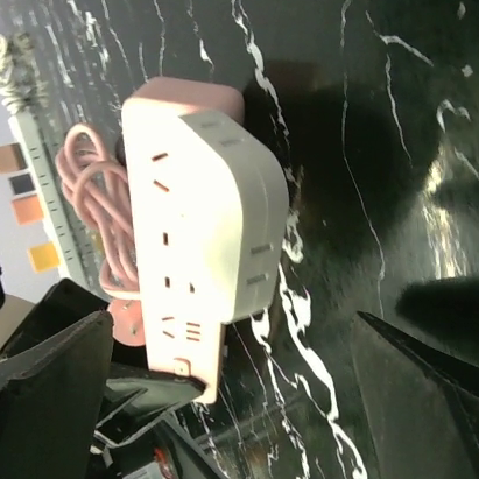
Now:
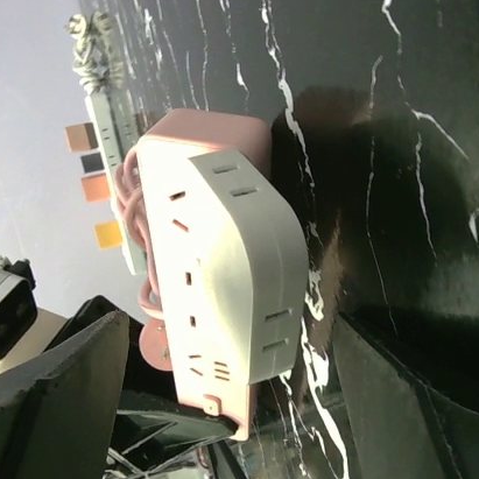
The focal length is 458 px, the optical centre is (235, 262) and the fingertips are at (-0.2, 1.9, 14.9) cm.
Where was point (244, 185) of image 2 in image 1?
[230, 137]
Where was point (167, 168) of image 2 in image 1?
[152, 129]
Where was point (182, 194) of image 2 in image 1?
[164, 154]
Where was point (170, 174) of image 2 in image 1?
[155, 135]
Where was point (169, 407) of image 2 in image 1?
[139, 373]
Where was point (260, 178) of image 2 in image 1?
[243, 131]
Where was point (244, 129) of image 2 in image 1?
[220, 91]
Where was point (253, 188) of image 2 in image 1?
[238, 138]
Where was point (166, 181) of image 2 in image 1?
[149, 142]
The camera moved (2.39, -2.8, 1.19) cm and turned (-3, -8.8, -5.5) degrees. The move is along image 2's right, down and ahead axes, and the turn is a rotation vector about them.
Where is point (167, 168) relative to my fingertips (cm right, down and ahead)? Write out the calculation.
In image 1: (152, 129)
Lens distortion: small
Without the rotation = (152, 129) rotated by (3, 8.8, 5.5) degrees = (237, 101)
Disparity in x = 237 - 167 = 70 px
Pixels from centre = 237 - 235 = 2 px
Depth = (focal length · move right - pixels from centre · move ahead) / disparity = (458 · 2.39 - 2 · 1.19) / 70 = (1094.62 - 2.38) / 70 = 1092.24 / 70 = 15.6 cm
Right of the camera = (x - centre x) · depth / focal length = (167 - 235) · 15.6 / 458 = -2.3 cm
Down from the camera = (y - centre y) · depth / focal length = (168 - 262) · 15.6 / 458 = -3.2 cm
Offset = (right, down, depth) - fingertips = (-2.3, -3.2, 15.6) - (-0.2, 1.9, 14.9) = (-2.1, -5.1, 0.7) cm
Would closing now pinch that exact spot? no
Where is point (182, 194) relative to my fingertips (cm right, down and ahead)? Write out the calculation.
In image 1: (164, 154)
Lens distortion: small
Without the rotation = (164, 154) rotated by (3, 8.8, 5.5) degrees = (246, 127)
Disparity in y = 127 - 194 = -67 px
Pixels from centre = 127 - 262 = -135 px
Depth = (focal length · move down - pixels from centre · move ahead) / disparity = (458 · (-2.8) - (-135) · 1.19) / (-67) = (-1282.4 - (-160.65)) / (-67) = -1121.75 / (-67) = 16.7 cm
Right of the camera = (x - centre x) · depth / focal length = (182 - 235) · 16.7 / 458 = -1.9 cm
Down from the camera = (y - centre y) · depth / focal length = (194 - 262) · 16.7 / 458 = -2.5 cm
Offset = (right, down, depth) - fingertips = (-1.9, -2.5, 16.7) - (-0.2, 1.9, 14.9) = (-1.7, -4.4, 1.8) cm
Would closing now pinch that exact spot? no
